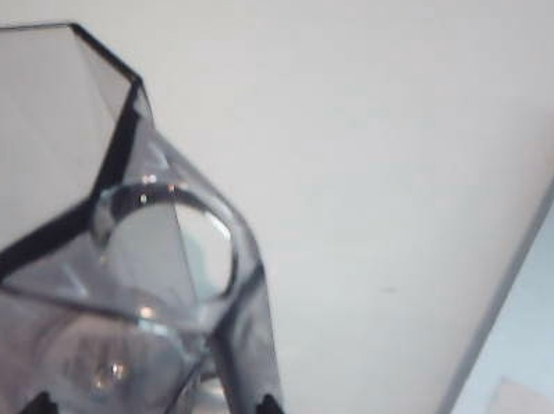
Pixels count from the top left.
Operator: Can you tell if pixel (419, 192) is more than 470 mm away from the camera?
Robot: no
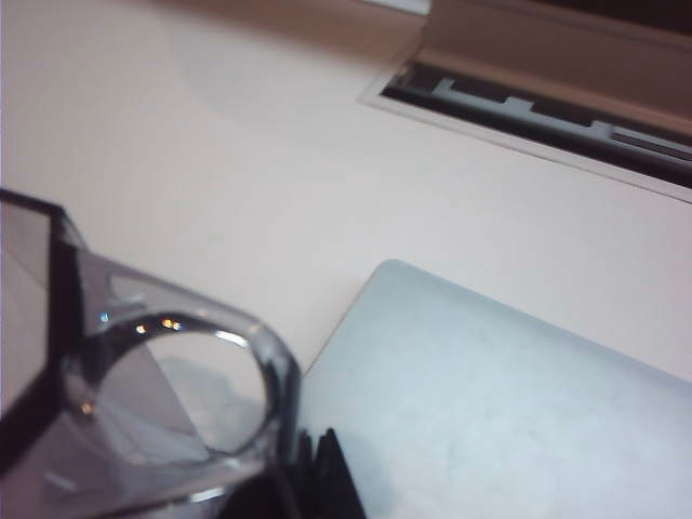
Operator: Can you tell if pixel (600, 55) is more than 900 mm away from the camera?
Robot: no
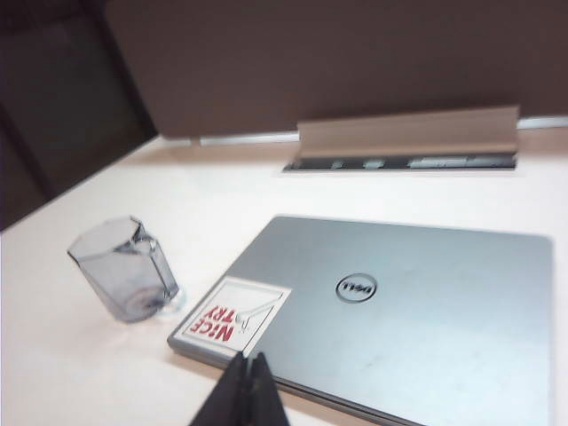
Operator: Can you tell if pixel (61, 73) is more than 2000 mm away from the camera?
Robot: yes
